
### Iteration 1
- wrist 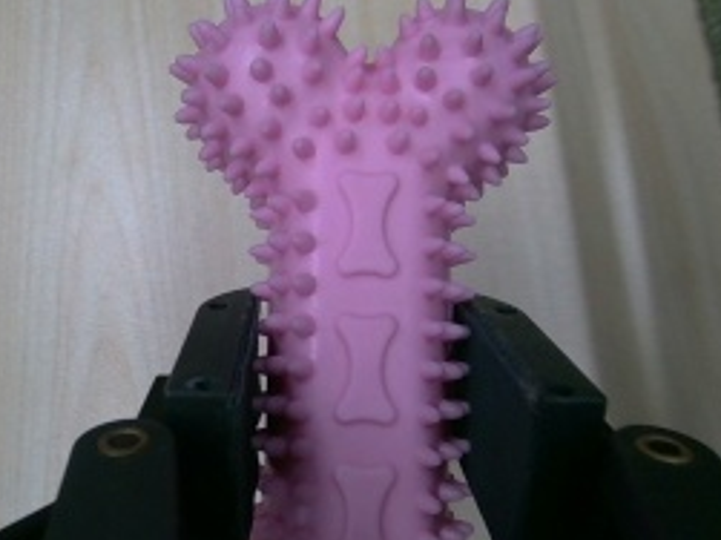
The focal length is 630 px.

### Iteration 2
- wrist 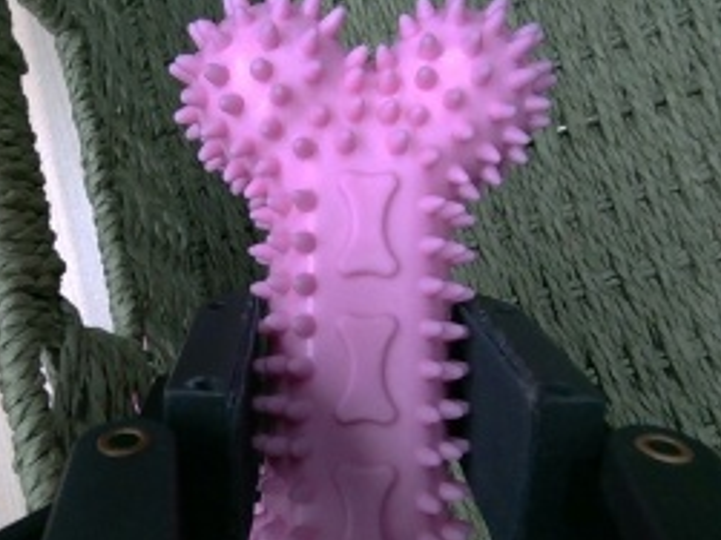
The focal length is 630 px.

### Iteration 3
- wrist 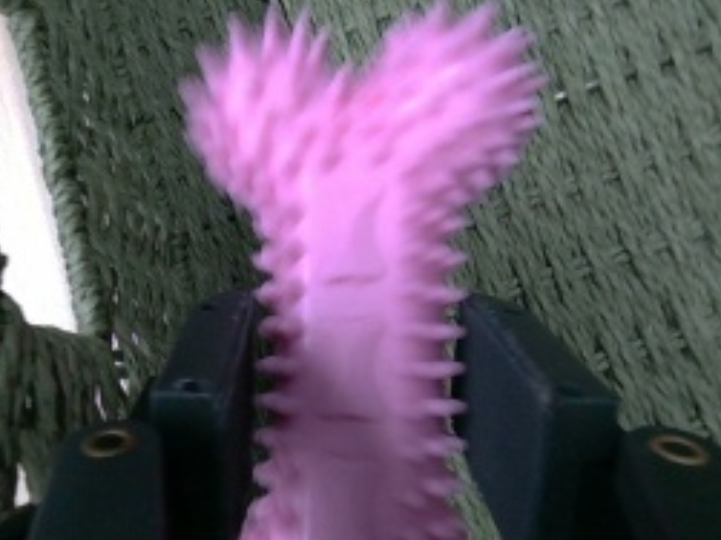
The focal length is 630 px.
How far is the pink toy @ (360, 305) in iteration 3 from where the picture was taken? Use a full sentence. Seen from the camera, the pink toy @ (360, 305) in iteration 3 lies at a depth of 3.1 inches.
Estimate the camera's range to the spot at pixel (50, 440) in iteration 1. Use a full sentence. The distance from the camera to the spot at pixel (50, 440) in iteration 1 comes out to 6.2 inches.
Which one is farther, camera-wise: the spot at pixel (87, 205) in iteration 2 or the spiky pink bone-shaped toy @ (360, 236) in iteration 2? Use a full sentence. Between the spot at pixel (87, 205) in iteration 2 and the spiky pink bone-shaped toy @ (360, 236) in iteration 2, the greater distance from the camera belongs to the spot at pixel (87, 205) in iteration 2.
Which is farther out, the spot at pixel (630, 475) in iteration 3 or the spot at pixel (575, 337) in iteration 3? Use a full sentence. Between the spot at pixel (630, 475) in iteration 3 and the spot at pixel (575, 337) in iteration 3, the greater distance from the camera belongs to the spot at pixel (575, 337) in iteration 3.
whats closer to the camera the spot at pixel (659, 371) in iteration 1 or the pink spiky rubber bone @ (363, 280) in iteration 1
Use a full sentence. Checking the spot at pixel (659, 371) in iteration 1 against the pink spiky rubber bone @ (363, 280) in iteration 1, the one with less depth is the pink spiky rubber bone @ (363, 280) in iteration 1.
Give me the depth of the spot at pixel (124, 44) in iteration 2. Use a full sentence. The spot at pixel (124, 44) in iteration 2 is at a depth of 8.2 inches.
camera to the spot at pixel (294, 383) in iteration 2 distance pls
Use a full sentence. The z-distance from the camera to the spot at pixel (294, 383) in iteration 2 is 3.0 inches.
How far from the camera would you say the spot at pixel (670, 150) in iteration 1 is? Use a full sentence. The camera depth at the spot at pixel (670, 150) in iteration 1 is 7.0 inches.
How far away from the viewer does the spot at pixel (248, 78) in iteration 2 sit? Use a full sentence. Along the camera's viewing axis, the spot at pixel (248, 78) in iteration 2 is 3.1 inches out.
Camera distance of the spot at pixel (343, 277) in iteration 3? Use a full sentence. Relative to the camera, the spot at pixel (343, 277) in iteration 3 sits at a depth of 3.1 inches.
